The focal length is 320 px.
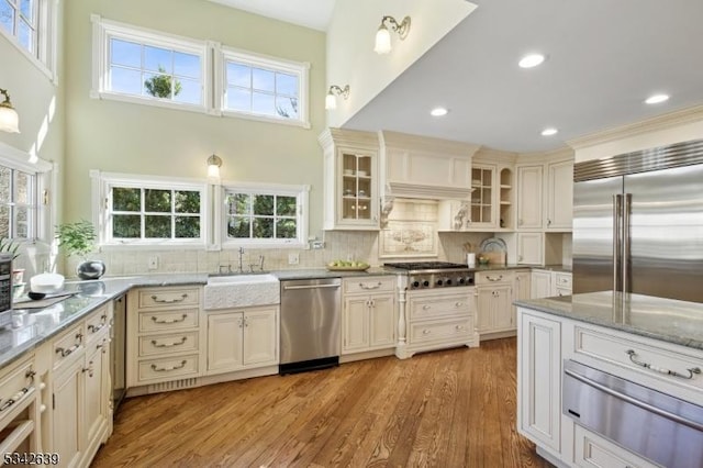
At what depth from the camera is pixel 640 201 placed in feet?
9.65

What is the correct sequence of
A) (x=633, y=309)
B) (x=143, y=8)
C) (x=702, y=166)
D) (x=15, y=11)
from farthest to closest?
(x=143, y=8) > (x=702, y=166) > (x=15, y=11) > (x=633, y=309)

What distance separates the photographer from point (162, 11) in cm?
320

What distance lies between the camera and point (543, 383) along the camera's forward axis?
1.81 metres

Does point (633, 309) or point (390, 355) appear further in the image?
point (390, 355)

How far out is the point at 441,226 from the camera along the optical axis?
438 cm

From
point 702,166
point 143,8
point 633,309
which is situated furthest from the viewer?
point 143,8

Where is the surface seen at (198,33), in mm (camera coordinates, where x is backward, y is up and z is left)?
(-3324, 2067, 1580)

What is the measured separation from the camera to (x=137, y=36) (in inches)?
124

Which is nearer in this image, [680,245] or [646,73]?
[646,73]

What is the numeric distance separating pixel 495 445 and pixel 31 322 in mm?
2584

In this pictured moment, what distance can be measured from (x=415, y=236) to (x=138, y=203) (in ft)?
10.4

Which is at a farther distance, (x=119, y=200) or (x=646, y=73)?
(x=119, y=200)

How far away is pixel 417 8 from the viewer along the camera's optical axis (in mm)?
2111

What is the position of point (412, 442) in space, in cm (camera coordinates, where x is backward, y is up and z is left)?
(-207, -134, -39)

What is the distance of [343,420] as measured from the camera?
2.31m

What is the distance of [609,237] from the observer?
10.4 ft

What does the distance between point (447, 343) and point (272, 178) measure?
2.73m

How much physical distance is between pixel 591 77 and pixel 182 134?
3.51 meters

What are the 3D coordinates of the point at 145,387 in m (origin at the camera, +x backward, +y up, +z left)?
(-2.67, -1.27, 1.70)

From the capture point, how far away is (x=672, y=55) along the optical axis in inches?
77.5

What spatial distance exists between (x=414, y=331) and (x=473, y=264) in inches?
54.2

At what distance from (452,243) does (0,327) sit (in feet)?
14.2
